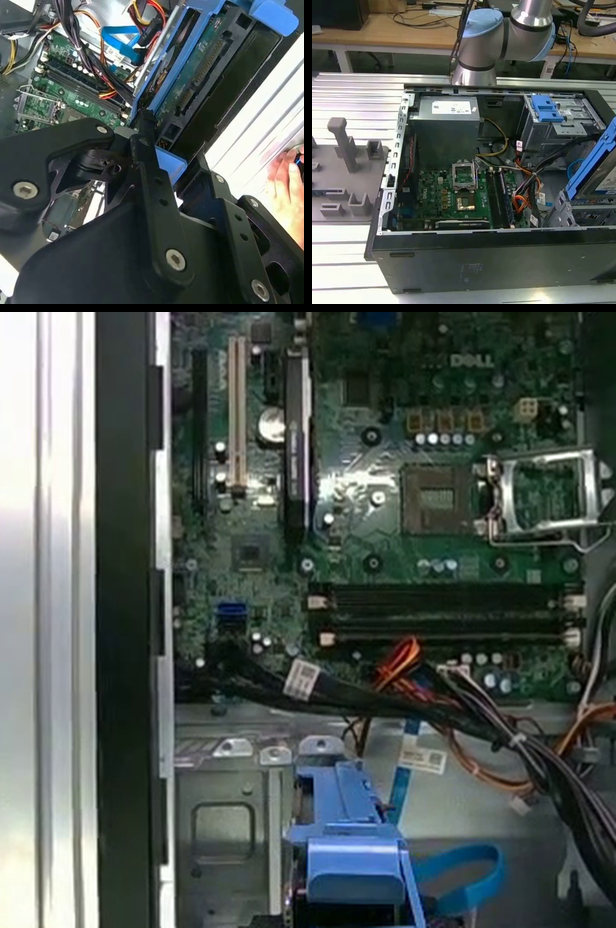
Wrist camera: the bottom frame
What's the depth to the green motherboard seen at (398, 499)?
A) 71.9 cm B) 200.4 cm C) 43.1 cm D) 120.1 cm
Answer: C
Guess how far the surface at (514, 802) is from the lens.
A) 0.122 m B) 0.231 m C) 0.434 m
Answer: C
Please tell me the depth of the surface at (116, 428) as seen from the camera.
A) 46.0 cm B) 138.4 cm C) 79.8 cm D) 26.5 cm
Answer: D
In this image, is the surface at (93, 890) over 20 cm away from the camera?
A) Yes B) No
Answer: A
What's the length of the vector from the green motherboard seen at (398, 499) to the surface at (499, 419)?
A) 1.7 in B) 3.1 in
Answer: B
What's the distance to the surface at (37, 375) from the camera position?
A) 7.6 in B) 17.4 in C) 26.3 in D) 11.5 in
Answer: B
